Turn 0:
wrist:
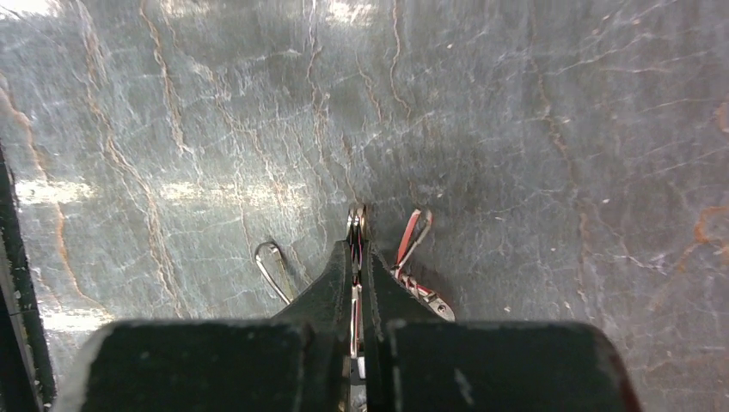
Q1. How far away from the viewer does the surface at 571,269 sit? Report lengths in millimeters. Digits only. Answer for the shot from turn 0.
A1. 164

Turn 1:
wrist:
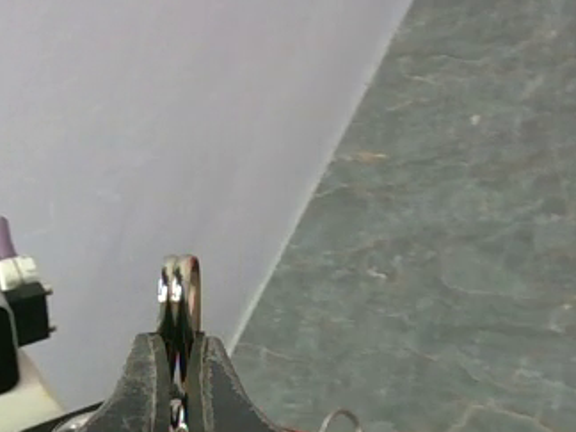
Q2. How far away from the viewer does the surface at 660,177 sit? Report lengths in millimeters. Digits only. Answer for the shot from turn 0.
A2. 152

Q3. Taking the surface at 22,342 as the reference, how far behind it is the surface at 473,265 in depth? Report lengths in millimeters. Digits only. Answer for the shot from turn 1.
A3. 321

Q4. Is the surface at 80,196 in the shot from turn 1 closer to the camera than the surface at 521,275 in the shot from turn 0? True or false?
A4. false

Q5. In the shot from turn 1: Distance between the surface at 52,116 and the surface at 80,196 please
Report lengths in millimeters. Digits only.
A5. 79

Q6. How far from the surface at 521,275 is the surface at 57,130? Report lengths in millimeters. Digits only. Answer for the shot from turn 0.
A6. 206

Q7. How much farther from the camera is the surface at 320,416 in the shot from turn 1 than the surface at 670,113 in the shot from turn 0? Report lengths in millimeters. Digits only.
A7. 491

